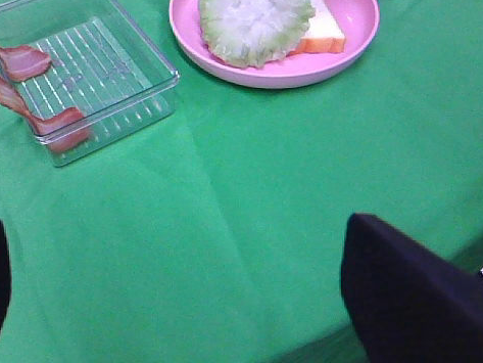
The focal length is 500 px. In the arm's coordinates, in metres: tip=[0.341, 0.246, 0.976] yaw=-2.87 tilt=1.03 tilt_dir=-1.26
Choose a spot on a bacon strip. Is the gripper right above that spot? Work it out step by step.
Bacon strip: pixel (25, 62)
Where the gripper would land: below the image
Gap right in the image ≈ -0.163 m
Gap up in the image ≈ 0.316 m
Image right, in the arm's axes = (cos(yaw), sin(yaw)) = (cos(-2.87), sin(-2.87)) = (-0.963, -0.268)
Image up, in the arm's axes = (-sin(yaw), cos(yaw)) = (0.268, -0.963)
Move = gap right * image right + gap up * image up = -0.163 * (-0.963, -0.268) + 0.316 * (0.268, -0.963) = (0.242, -0.261) m
Goal = tip + move = (0.341, 0.246) + (0.242, -0.261) = (0.583, -0.015) m
Length of the move = sqrt(0.242^2 + (-0.261)^2) = 0.356 m
Lined up (within 0.02 m)? 0.356 >= 0.02, so no
